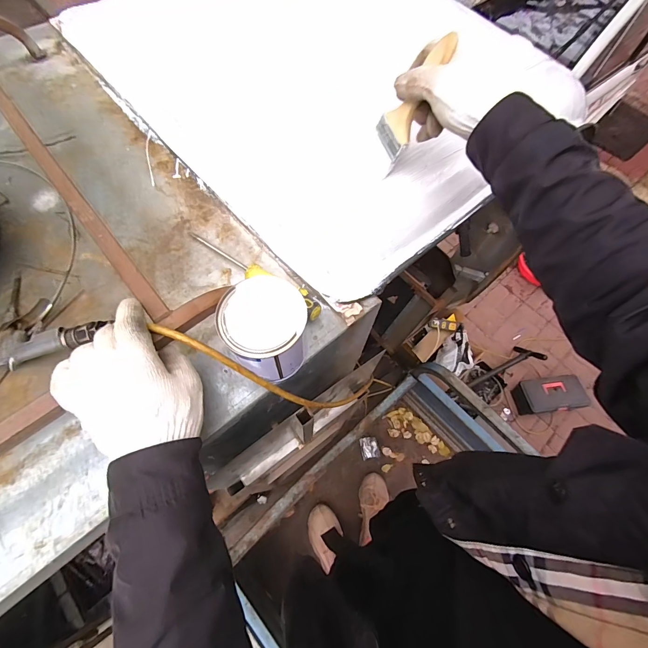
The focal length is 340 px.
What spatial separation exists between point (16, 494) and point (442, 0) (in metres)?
1.05

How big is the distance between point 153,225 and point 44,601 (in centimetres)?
111.4

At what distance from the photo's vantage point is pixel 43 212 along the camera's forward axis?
1.658ft

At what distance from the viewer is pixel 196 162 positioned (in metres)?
0.54

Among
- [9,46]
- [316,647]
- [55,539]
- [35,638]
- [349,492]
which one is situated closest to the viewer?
[316,647]

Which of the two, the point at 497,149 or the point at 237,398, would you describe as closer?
the point at 497,149

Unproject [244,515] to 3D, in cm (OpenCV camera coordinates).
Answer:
(-36.5, 88.4, 159.0)

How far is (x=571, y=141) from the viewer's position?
31.5 cm

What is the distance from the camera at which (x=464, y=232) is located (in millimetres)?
1246

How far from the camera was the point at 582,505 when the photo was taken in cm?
21.9

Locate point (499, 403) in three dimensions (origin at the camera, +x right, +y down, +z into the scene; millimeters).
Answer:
(960, 439, 1890)

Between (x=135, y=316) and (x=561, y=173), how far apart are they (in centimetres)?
41.8

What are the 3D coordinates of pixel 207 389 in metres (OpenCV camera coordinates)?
(-0.138, 0.078, 0.410)

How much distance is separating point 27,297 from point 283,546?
3.730 ft

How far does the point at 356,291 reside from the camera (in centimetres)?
44.9

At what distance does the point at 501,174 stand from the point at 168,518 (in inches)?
17.10

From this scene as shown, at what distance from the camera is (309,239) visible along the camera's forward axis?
480mm

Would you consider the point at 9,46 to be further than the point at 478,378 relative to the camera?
No

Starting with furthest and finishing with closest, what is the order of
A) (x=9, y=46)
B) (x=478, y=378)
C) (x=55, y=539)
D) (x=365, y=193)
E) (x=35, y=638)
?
(x=478, y=378), (x=35, y=638), (x=9, y=46), (x=365, y=193), (x=55, y=539)

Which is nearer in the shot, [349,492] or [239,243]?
[239,243]

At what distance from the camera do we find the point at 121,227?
49.7cm

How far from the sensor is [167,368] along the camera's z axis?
1.107 feet

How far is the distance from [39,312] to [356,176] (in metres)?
0.44
